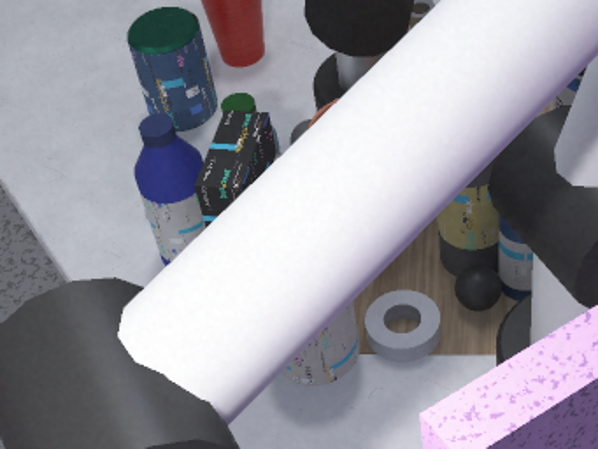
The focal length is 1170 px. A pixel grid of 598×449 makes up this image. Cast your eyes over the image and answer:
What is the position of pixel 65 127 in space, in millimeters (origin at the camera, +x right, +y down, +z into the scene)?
(-252, -105, 1255)

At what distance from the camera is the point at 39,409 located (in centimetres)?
50.8

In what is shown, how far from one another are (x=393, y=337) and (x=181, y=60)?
1.215 feet

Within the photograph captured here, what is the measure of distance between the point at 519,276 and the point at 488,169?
0.106m

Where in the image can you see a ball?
[477,288]

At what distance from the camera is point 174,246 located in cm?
105.6

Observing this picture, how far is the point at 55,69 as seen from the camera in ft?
4.356

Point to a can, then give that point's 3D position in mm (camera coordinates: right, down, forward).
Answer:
(172,65), at (-125, -157, 1158)

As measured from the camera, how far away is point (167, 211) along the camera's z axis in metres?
1.022

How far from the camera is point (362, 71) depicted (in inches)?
44.80

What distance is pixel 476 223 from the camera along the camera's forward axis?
980mm

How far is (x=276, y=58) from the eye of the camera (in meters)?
1.286

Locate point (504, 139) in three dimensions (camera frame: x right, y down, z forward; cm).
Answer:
(10.0, -4.1, 57.5)

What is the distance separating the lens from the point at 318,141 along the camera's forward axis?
553mm

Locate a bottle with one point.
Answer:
(169, 186)
